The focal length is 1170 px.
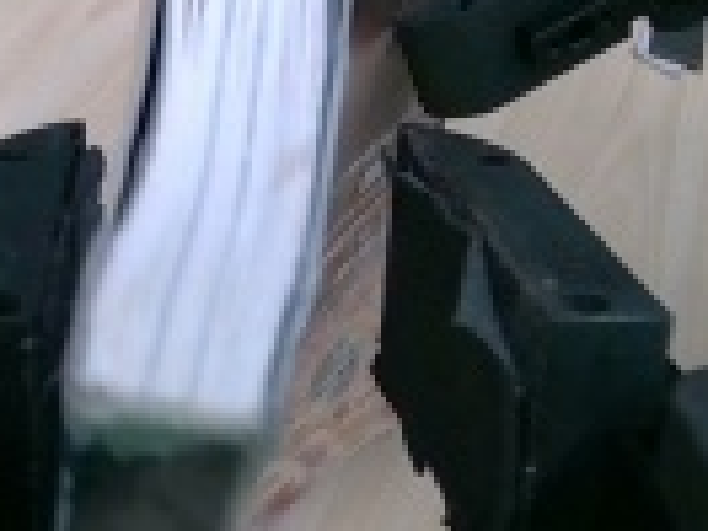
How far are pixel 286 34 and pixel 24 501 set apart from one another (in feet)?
0.138

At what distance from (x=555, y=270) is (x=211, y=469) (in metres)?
0.028

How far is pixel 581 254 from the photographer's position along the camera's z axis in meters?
0.087

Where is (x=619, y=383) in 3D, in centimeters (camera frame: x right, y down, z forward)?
(1.7, 0.7, 8.0)

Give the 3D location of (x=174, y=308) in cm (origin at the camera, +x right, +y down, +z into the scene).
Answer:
(-1.1, 0.3, 7.2)

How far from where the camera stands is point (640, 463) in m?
0.080

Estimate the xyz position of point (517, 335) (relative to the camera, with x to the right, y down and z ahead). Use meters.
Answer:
(0.011, 0.005, 0.083)

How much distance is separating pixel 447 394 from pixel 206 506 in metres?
0.024

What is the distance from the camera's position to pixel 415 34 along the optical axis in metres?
0.204

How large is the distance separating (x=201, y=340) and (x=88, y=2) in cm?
37.9

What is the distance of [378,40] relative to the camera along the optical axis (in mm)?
223

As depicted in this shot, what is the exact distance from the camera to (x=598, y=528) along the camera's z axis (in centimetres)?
8.4

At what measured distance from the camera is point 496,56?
21.0 centimetres

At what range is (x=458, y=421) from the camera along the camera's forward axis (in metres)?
0.090

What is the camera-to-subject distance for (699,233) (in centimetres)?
42.5

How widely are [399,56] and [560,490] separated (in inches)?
6.27

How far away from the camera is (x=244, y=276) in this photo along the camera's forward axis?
0.073m
